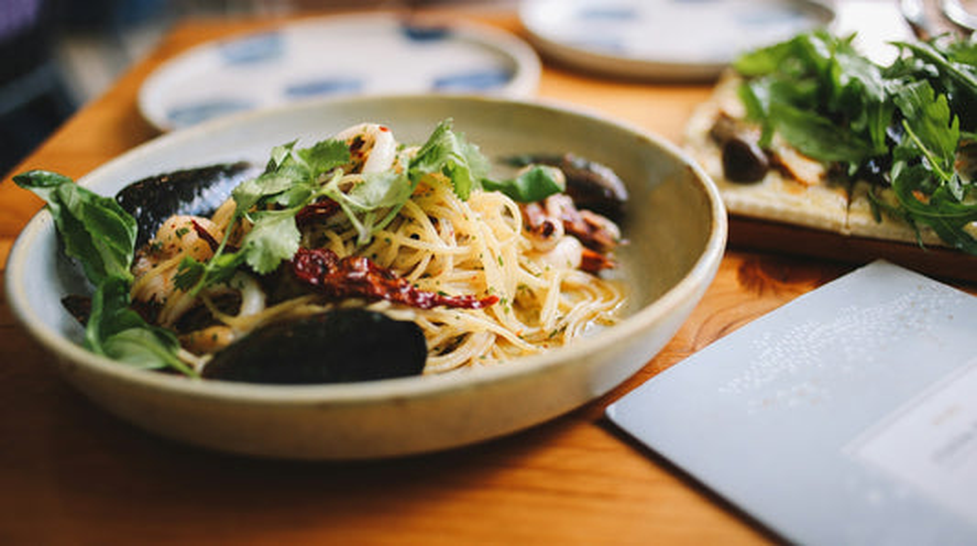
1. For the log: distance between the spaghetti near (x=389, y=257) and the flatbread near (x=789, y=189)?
177 millimeters or so.
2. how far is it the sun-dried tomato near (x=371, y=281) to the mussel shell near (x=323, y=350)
The distance is about 41 millimeters.
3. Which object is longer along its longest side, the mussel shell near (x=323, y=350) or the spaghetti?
The bigger one is the spaghetti.
